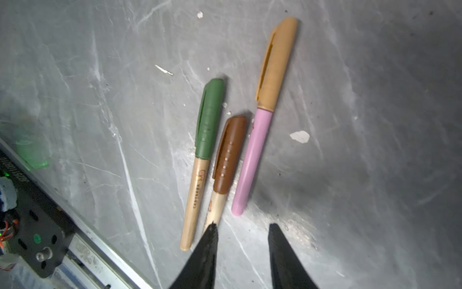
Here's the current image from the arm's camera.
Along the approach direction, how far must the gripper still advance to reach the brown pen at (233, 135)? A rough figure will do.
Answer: approximately 2 inches
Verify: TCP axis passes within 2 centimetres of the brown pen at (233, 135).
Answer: no
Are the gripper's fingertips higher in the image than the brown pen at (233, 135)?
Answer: no
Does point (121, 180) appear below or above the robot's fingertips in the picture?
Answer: above
